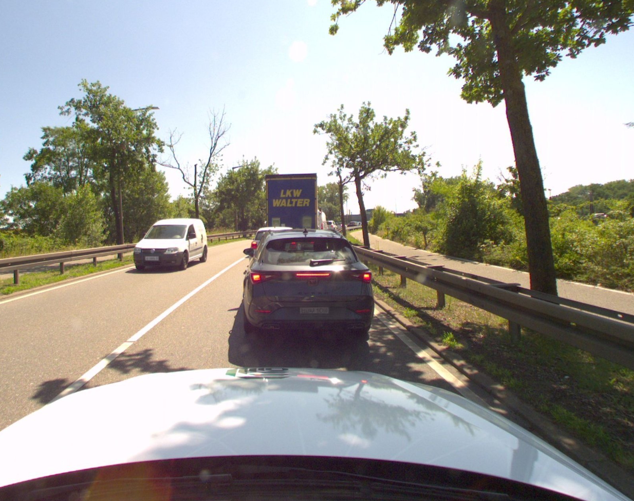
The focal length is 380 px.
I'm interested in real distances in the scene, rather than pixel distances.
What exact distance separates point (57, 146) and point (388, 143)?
36.3 meters

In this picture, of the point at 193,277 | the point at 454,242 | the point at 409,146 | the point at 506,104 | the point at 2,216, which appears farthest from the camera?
the point at 2,216

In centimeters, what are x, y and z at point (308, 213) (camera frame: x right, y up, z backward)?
(-57, 186, -1950)

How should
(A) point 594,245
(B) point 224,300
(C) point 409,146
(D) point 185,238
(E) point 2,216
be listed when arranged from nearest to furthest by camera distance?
(B) point 224,300, (A) point 594,245, (D) point 185,238, (C) point 409,146, (E) point 2,216

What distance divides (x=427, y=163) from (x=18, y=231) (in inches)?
1164

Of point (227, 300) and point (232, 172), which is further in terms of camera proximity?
point (232, 172)

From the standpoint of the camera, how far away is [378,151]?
50.2ft

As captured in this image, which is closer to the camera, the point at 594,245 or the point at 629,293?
the point at 629,293

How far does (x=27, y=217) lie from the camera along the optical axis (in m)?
26.7

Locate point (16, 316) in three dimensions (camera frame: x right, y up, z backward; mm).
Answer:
(-5142, -1143, -5884)

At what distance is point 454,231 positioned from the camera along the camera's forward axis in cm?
1473

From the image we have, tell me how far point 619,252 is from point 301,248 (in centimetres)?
714

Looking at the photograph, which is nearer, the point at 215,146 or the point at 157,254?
the point at 157,254

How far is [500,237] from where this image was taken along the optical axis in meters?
14.6

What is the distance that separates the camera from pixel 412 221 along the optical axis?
24165 mm

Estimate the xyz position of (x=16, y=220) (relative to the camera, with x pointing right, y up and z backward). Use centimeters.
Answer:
(-2492, 236, -2801)

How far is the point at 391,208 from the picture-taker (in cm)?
3795

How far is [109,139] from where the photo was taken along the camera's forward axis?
14.6 m

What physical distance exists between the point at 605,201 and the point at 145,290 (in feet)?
38.2

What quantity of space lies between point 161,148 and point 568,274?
53.2 feet

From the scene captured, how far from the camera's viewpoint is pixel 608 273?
337 inches

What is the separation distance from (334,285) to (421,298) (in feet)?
9.83

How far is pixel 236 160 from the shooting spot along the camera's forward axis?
131ft
